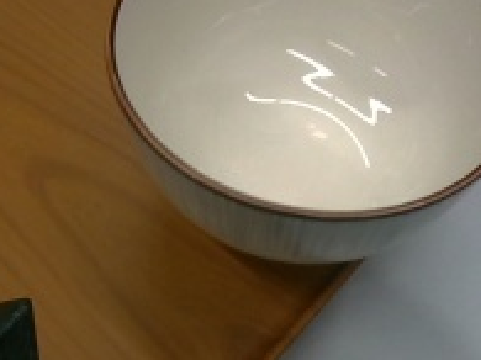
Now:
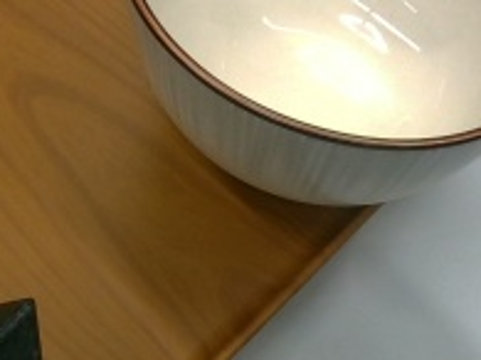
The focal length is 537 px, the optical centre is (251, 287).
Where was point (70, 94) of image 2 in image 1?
[79, 174]
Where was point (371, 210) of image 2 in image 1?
[359, 260]
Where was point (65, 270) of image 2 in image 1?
[80, 336]
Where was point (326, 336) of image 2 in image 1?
out of view
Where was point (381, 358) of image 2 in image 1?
out of view
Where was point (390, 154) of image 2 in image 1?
[355, 223]
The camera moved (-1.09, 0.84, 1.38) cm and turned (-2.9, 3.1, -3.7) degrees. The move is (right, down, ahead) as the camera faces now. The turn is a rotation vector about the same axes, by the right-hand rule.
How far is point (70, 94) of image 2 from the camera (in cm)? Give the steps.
Same point in image 1: (79, 174)
Lens distortion: small
Corrected for the turn = (79, 174) rotated by (2.9, -3.1, 3.7) degrees = (53, 131)
Shift in y = 131 − 94 = 37 px
Pixels from centre = 131 − 287 = -156 px
Depth = (focal length × move down − pixels from centre × move ahead) ÷ shift = (537 × 0.84 − (-156) × 1.38) ÷ 37 = (451.08 − (-215.28)) ÷ 37 = 666.36 ÷ 37 = 18.0 cm
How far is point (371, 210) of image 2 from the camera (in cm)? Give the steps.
Same point in image 1: (359, 260)
Lens distortion: small
Corrected for the turn = (359, 260) rotated by (2.9, -3.1, 3.7) degrees = (332, 239)
Shift in x = 332 − 371 = -39 px
Pixels from centre = 332 − 251 = 81 px
Depth = (focal length × move right − pixels from centre × move ahead) ÷ shift = (537 × (-1.09) − 81 × 1.38) ÷ (-39) = (-585.33 − 111.78) ÷ (-39) = -697.11 ÷ (-39) = 17.9 cm
